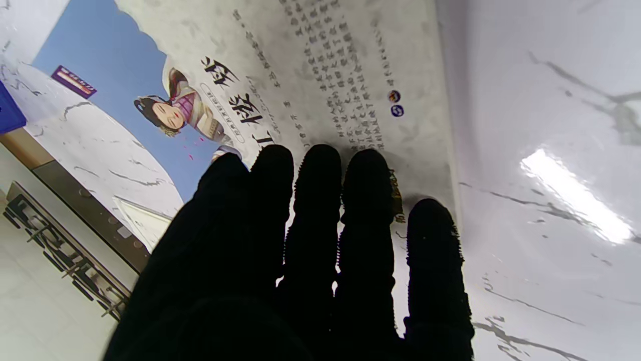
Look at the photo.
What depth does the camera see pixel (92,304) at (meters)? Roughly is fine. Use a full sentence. From the viewpoint of this photo, pixel (92,304) is 0.51 meters away.
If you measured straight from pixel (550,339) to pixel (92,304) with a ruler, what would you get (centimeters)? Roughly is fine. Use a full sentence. The vector from pixel (550,339) to pixel (92,304) has a length of 67 centimeters.
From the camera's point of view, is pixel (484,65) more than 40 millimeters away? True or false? True
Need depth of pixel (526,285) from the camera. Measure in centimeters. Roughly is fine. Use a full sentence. Pixel (526,285) is at a depth of 12 centimeters.
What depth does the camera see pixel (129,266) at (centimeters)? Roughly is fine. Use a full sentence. Relative to the camera, pixel (129,266) sits at a depth of 58 centimeters.
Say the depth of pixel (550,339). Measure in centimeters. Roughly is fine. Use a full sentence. From where the picture was taken, pixel (550,339) is about 13 centimeters away.
